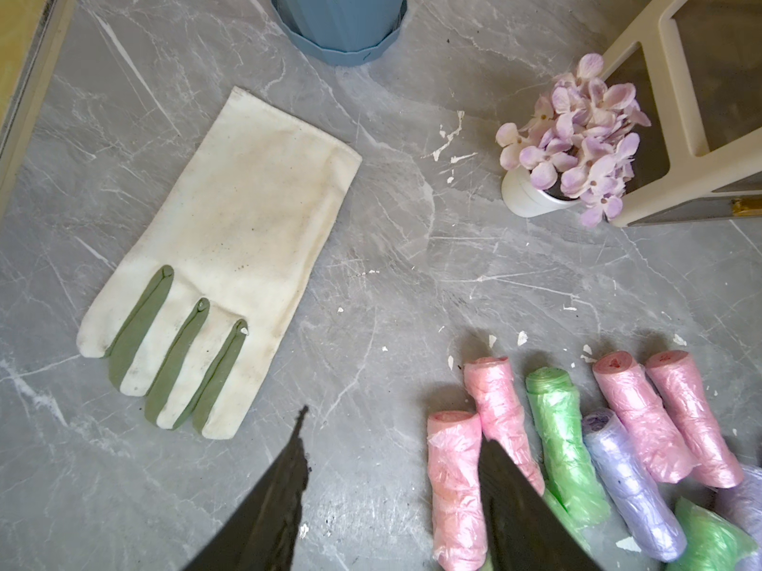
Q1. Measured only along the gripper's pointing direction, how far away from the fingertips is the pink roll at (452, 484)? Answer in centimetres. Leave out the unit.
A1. 8.6

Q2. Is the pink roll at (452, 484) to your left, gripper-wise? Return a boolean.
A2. False

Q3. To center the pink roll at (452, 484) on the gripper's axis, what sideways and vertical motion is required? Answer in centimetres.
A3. right: 4.7, then down: 14.9

